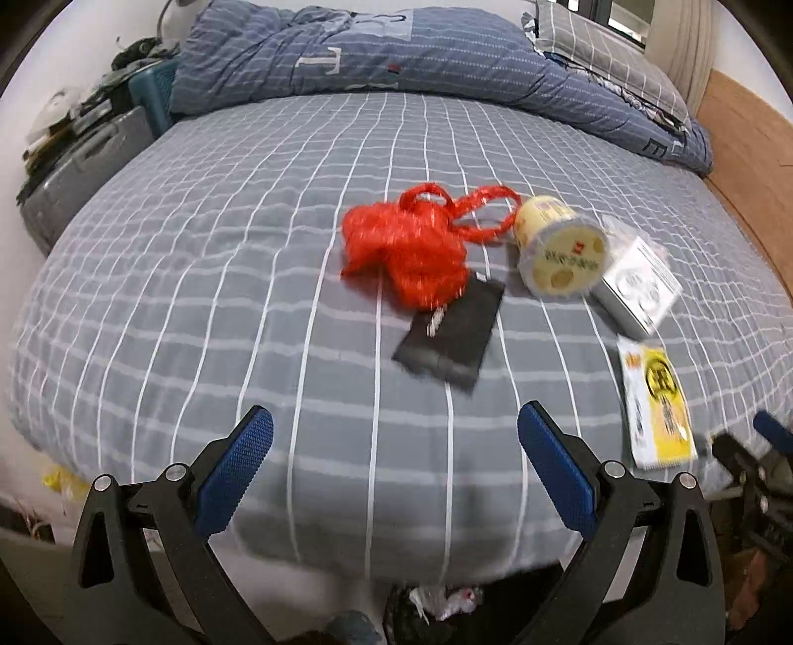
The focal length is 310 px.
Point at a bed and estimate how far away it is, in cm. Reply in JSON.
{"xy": [198, 278], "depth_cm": 24.2}
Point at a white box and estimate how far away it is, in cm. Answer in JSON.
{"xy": [637, 290], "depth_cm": 20.9}
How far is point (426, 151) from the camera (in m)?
0.418
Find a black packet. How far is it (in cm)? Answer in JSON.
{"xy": [451, 335], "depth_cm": 22.3}
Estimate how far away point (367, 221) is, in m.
0.199
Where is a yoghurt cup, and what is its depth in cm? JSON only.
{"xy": [563, 255], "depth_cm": 21.7}
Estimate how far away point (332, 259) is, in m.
0.260
